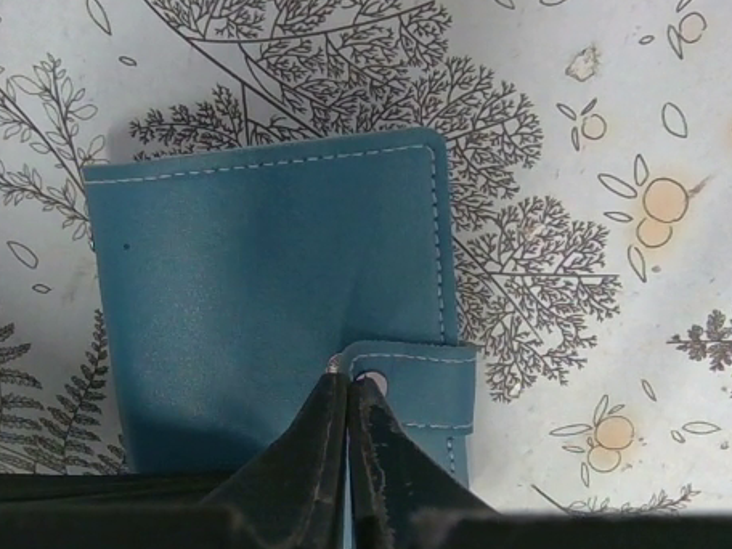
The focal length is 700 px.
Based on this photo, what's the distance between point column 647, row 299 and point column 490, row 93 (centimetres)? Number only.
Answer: 6.2
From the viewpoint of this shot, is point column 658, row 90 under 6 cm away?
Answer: No
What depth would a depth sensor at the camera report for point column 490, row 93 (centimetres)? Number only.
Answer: 15.7
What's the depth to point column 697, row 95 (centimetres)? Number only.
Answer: 15.6
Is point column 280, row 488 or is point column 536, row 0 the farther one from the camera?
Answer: point column 536, row 0
